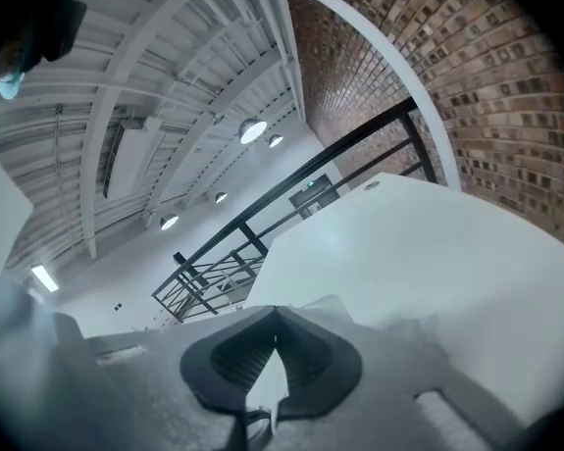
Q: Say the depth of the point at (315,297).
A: roughly 0.275 m
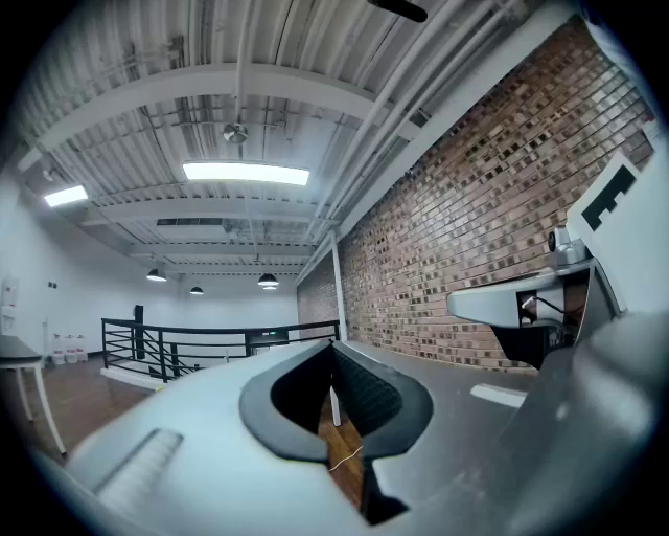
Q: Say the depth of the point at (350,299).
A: roughly 2.489 m
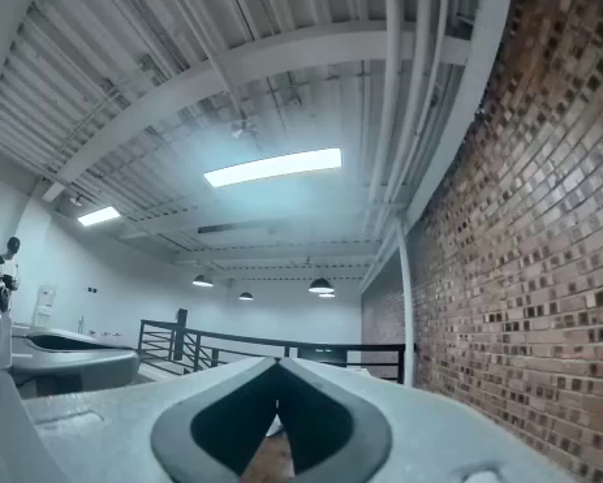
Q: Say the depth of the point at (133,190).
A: roughly 2.512 m
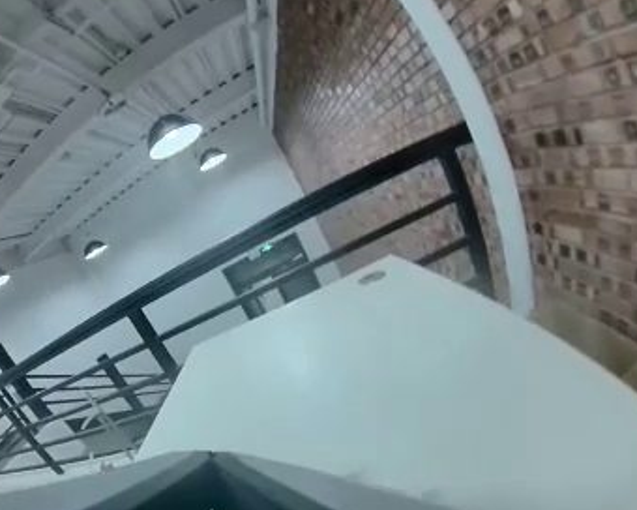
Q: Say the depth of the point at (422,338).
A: roughly 0.415 m
